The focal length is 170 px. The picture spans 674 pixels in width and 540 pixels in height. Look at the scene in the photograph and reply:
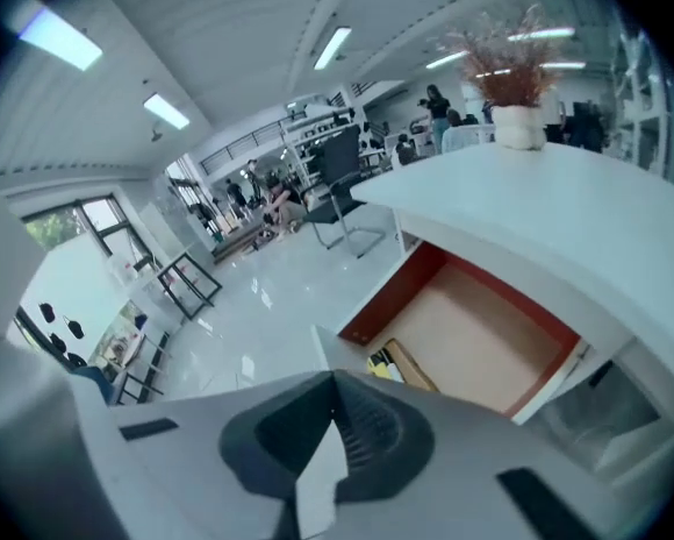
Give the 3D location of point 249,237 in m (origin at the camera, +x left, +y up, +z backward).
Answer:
(2.032, 0.762, -3.828)

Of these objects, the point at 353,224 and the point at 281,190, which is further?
the point at 281,190

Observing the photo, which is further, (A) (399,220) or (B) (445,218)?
(A) (399,220)

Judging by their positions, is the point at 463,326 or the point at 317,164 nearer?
the point at 463,326

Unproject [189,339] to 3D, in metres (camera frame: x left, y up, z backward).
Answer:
(1.734, -0.786, -1.614)

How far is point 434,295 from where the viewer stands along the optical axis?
0.34 meters

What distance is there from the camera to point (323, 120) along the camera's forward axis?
356.9cm

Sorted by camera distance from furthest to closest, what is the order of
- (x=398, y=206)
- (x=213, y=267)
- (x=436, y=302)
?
(x=213, y=267) → (x=436, y=302) → (x=398, y=206)

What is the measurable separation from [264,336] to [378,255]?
3.706ft

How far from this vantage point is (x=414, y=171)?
0.24 metres

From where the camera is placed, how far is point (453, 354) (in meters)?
0.26

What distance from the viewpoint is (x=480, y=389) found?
0.635ft

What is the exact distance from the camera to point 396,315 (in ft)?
1.27

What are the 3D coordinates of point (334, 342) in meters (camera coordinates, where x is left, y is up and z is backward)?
(0.006, -0.144, -0.330)

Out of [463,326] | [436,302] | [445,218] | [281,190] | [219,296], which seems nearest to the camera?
[445,218]

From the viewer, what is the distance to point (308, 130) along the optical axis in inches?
139.90

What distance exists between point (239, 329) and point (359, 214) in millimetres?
2025

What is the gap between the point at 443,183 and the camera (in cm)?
16.3

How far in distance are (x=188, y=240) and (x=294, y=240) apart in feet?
8.30

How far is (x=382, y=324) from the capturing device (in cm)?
38.7

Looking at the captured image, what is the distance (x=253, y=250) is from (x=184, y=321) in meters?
1.69

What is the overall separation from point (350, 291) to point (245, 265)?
6.891ft

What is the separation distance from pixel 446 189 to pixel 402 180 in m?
0.08
